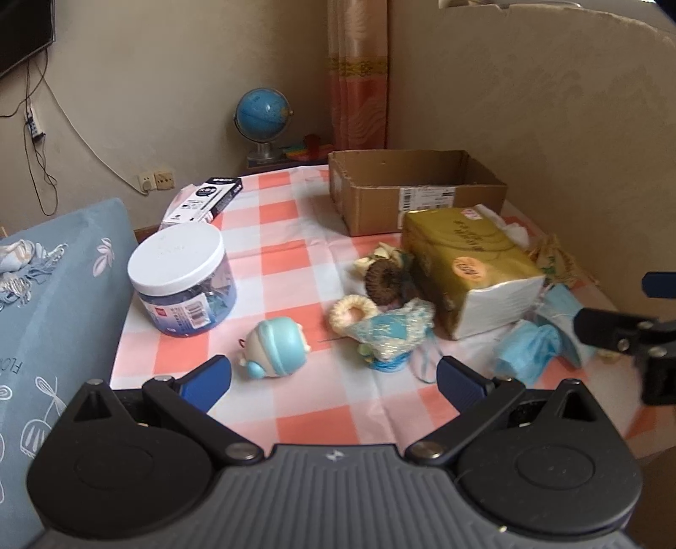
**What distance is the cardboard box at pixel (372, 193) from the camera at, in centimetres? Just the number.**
34.7

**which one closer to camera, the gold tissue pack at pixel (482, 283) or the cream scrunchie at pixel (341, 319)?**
gold tissue pack

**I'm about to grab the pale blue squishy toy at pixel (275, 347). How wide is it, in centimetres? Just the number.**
5.2

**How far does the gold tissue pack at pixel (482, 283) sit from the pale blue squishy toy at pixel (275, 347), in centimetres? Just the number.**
16.8

